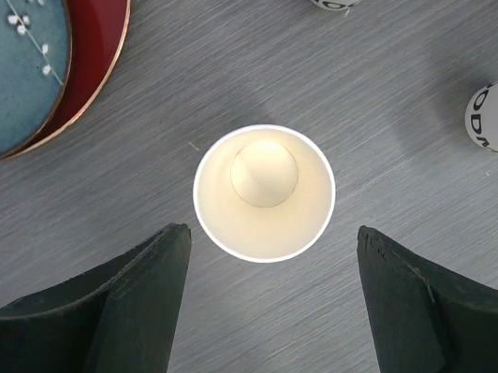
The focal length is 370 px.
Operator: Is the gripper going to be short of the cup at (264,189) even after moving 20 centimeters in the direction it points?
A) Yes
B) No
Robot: B
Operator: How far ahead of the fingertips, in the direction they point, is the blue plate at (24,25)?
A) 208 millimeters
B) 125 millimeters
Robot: A
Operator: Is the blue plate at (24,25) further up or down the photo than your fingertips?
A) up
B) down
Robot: A
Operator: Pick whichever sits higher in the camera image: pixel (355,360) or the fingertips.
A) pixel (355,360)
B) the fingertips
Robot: B
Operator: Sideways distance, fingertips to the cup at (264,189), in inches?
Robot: 0.4 inches to the left
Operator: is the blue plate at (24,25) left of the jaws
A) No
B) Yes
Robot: B
